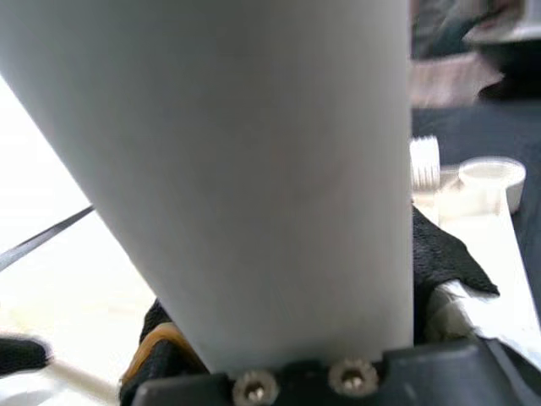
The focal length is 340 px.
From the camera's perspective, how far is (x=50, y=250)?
1.039 ft

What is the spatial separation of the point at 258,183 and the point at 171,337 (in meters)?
0.043

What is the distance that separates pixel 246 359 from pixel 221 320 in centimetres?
1.2

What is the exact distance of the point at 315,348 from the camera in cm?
6.5

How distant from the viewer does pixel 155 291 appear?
65 mm

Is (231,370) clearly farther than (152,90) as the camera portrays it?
Yes

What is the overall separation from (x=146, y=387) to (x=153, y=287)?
1.7 centimetres

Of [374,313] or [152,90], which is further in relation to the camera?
[374,313]

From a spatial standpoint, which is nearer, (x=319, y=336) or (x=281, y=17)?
(x=281, y=17)

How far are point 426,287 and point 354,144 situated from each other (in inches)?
1.38

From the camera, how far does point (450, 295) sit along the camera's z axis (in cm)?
6.5

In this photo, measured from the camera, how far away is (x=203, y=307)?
0.061 meters

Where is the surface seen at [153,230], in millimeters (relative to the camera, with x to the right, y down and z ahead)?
(-18, 5, 52)

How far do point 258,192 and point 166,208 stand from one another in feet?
0.044

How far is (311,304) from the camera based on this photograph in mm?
59

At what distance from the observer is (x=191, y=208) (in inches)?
1.88

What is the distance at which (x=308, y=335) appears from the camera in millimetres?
63

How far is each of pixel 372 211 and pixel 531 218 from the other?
31.4cm

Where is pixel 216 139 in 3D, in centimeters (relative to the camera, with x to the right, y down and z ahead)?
(-0.7, -0.7, 4.2)

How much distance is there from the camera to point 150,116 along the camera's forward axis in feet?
0.134

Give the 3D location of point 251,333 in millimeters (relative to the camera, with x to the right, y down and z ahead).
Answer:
(-3, 25, 63)
